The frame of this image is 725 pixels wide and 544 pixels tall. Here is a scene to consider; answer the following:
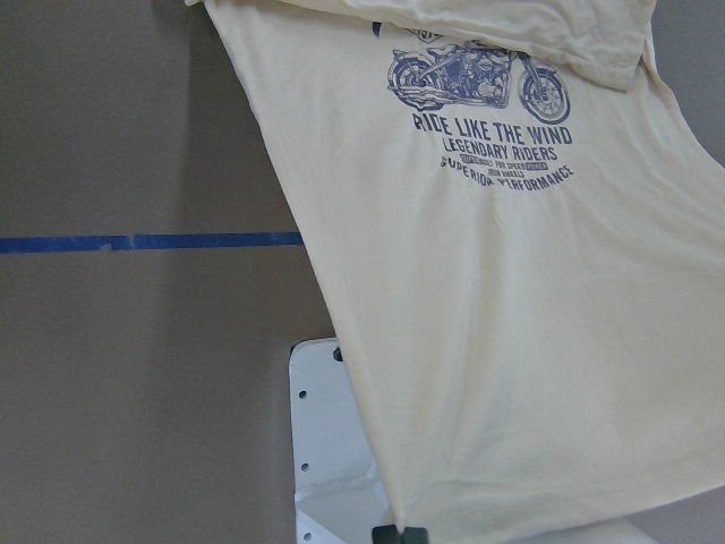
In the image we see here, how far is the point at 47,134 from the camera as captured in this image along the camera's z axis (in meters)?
0.337

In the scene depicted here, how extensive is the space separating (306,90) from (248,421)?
246 mm

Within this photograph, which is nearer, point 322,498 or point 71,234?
point 71,234

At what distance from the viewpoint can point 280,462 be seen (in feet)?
1.320

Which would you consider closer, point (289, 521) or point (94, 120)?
point (94, 120)

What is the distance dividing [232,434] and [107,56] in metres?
0.274

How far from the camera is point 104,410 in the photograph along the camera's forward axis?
1.178ft

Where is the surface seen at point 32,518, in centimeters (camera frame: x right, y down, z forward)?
(-22.2, 16.3, 35.0)

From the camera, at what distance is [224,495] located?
0.391m

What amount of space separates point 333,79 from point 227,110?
81 millimetres

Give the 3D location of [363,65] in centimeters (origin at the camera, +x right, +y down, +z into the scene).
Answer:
(0.0, -15.5, 38.9)

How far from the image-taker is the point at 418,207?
14.51 inches

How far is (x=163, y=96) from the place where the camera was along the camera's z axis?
1.171 ft

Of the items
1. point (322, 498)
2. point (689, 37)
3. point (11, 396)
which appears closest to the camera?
point (11, 396)

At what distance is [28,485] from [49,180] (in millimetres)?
202

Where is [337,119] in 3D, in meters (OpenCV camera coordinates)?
(-0.019, -0.113, 0.382)

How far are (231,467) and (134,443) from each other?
0.233ft

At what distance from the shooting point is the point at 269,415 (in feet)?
1.297

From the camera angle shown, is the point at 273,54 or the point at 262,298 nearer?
the point at 273,54

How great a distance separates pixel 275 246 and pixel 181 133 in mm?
101

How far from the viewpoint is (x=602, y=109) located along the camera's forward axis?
45.8cm

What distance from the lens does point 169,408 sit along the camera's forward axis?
0.372 metres

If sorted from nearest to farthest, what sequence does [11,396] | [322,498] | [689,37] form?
1. [11,396]
2. [322,498]
3. [689,37]
